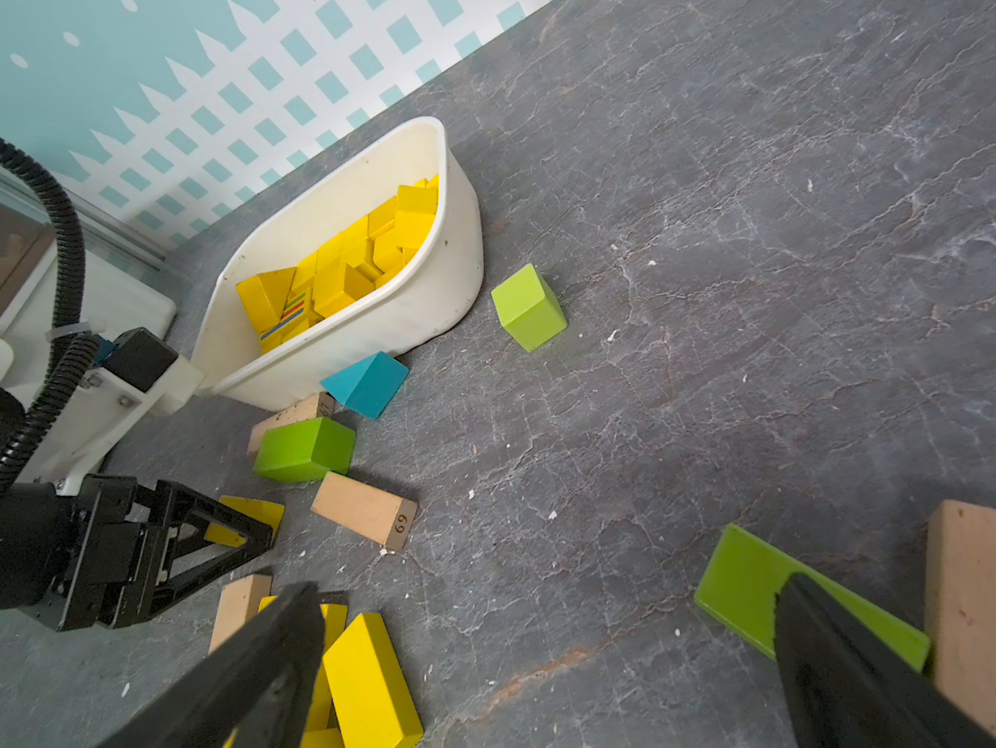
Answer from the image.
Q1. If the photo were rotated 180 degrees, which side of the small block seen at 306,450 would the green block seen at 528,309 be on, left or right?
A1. Left.

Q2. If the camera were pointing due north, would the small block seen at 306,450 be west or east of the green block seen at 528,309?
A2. West.

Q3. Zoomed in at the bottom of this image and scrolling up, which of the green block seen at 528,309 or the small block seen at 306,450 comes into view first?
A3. The small block.

